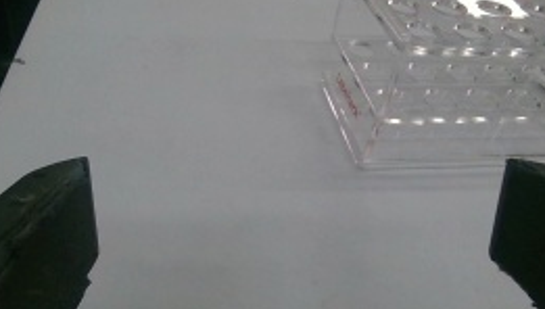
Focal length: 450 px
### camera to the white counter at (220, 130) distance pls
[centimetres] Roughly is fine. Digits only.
25

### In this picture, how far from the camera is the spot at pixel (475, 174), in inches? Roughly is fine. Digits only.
10

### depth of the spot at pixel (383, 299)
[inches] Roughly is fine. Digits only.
7

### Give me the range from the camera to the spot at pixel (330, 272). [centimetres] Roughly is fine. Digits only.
19

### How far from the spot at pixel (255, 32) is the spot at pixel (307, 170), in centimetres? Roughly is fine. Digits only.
14

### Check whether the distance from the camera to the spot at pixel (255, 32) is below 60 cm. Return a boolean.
true

